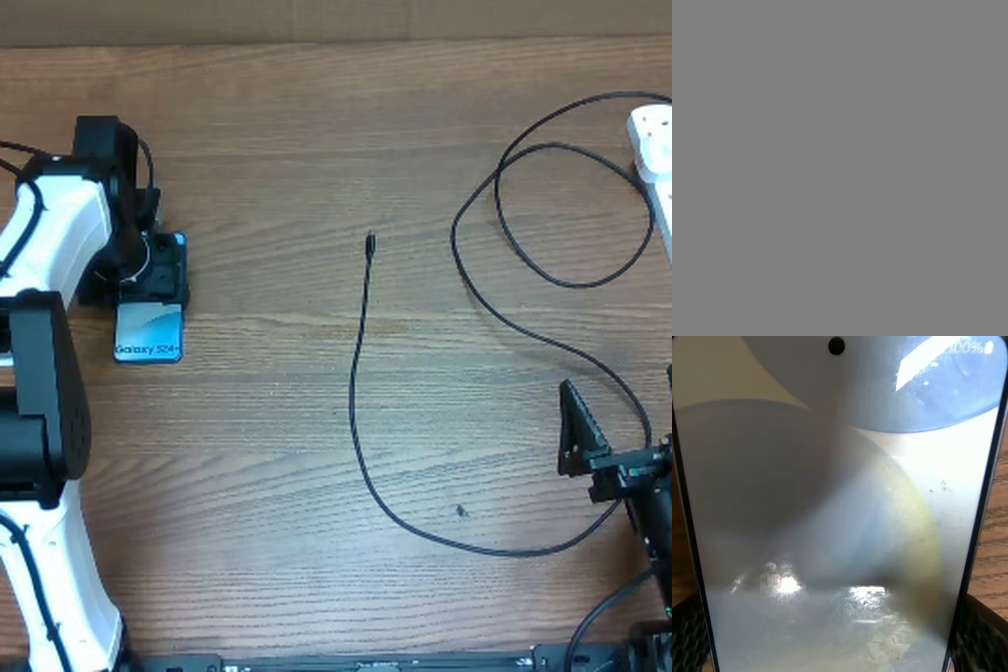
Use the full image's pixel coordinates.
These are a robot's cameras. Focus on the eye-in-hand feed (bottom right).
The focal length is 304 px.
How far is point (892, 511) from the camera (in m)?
0.070
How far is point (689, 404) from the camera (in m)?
0.064
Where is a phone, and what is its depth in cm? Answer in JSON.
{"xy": [835, 524], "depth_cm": 7.2}
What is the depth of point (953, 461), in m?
0.065
